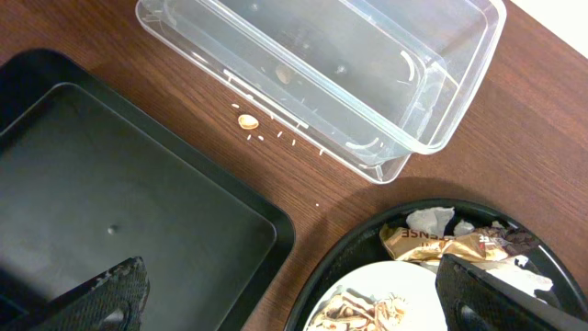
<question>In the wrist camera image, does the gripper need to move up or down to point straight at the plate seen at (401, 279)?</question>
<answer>down</answer>
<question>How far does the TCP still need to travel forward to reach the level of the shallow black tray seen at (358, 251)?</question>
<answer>161 millimetres</answer>
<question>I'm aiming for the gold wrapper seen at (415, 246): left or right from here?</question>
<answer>right</answer>
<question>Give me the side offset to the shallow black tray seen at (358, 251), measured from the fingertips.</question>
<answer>right 64 millimetres</answer>
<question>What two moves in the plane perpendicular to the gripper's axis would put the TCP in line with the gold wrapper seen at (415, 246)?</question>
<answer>right 110 millimetres, down 113 millimetres</answer>
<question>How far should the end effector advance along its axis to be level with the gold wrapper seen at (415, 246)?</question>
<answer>140 millimetres</answer>
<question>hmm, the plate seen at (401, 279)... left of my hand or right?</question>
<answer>right</answer>
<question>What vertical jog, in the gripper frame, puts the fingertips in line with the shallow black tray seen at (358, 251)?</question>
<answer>down 136 millimetres</answer>
